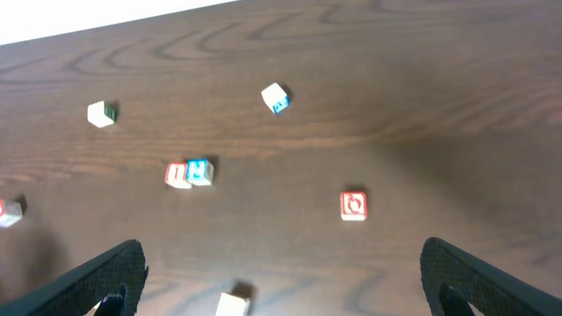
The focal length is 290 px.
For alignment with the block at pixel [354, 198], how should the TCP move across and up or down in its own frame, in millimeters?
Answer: right: 96 mm; down: 131 mm
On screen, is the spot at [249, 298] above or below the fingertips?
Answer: below
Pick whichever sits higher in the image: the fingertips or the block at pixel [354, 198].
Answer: the block at pixel [354, 198]
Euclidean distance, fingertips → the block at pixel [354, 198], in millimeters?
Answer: 292 mm
